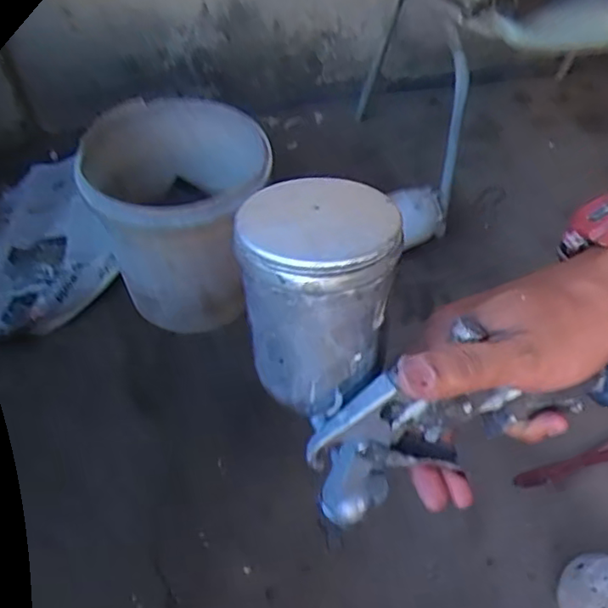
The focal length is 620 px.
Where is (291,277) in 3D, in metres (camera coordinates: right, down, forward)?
(-0.005, -0.012, 0.270)

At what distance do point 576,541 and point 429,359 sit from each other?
0.752m

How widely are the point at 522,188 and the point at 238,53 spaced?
666mm

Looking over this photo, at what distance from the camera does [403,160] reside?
4.609 ft

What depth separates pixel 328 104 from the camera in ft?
4.547

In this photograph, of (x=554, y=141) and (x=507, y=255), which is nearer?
(x=507, y=255)

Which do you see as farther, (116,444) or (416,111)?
(416,111)

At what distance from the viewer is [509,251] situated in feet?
4.044

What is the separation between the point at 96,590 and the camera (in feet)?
2.740

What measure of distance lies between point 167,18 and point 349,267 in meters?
1.200

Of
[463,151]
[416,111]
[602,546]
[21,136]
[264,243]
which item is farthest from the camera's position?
[416,111]

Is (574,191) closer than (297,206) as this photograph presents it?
No

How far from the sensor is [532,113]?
1444mm

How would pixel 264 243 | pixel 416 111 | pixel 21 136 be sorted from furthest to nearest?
pixel 416 111 → pixel 21 136 → pixel 264 243

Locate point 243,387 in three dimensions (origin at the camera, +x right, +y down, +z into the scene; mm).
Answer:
(-98, 135, 1004)

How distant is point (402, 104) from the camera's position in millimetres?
1437

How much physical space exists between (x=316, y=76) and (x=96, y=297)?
698mm

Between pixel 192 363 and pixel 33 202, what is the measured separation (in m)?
0.475

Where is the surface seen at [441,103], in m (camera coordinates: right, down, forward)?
(0.334, -0.489, 1.511)

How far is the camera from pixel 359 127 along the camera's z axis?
4.546 feet

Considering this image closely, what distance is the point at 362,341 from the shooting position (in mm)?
304

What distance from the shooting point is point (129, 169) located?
1.016 metres

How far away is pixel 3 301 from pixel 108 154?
1.049ft
